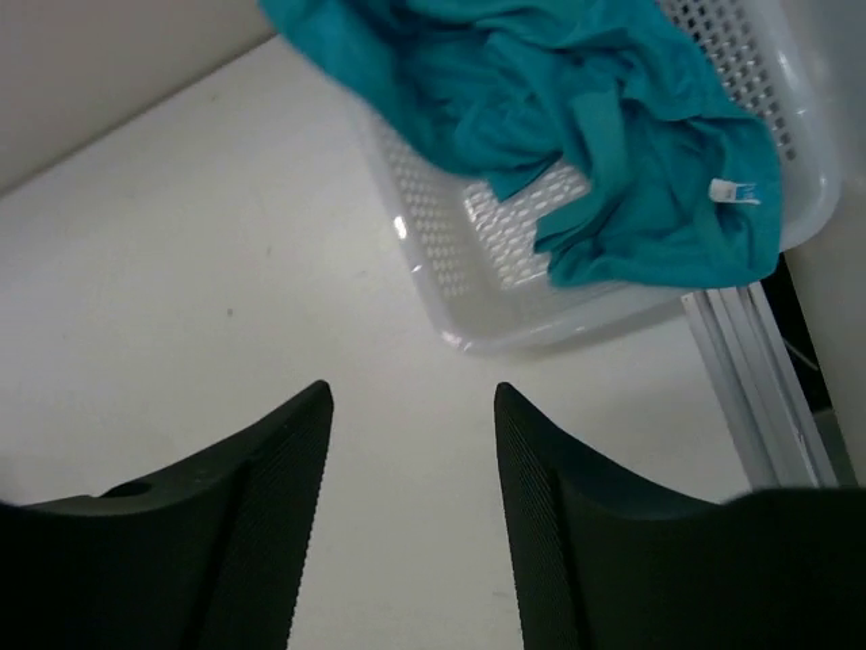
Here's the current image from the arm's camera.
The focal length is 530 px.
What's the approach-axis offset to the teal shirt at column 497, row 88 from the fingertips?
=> Approximately 12.5 in.
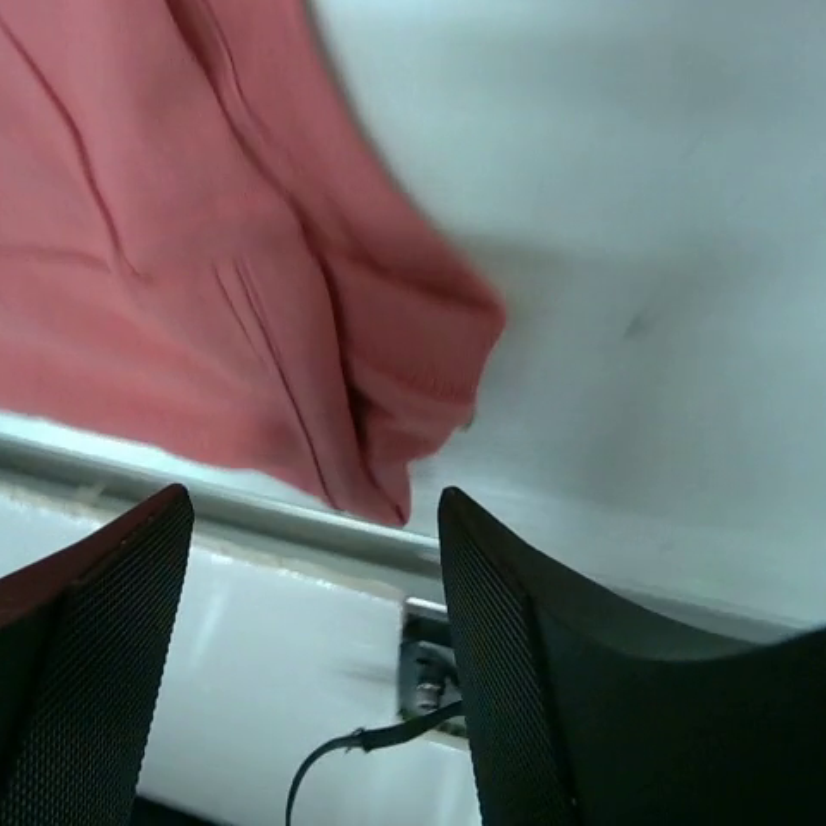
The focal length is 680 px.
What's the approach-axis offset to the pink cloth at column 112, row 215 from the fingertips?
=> Approximately 1.5 in.
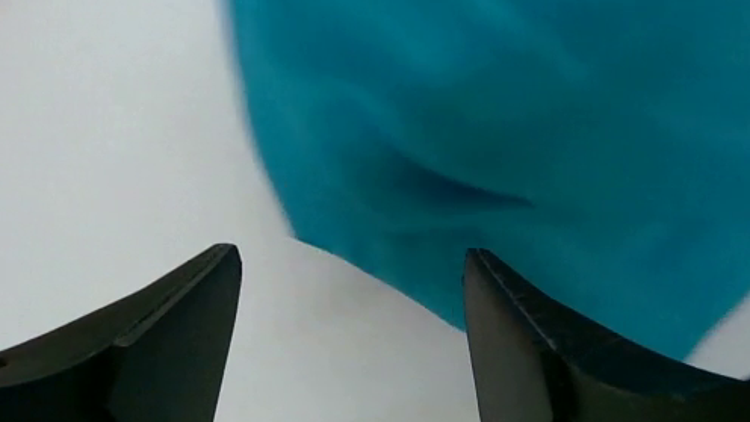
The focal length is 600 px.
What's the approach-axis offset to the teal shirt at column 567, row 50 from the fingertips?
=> Approximately 3.2 in.
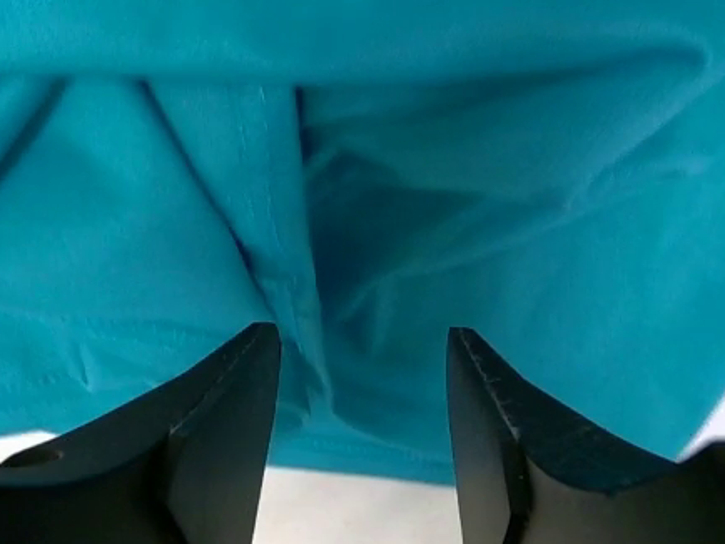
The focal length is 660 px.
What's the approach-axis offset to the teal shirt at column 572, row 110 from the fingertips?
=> Approximately 1.5 in.
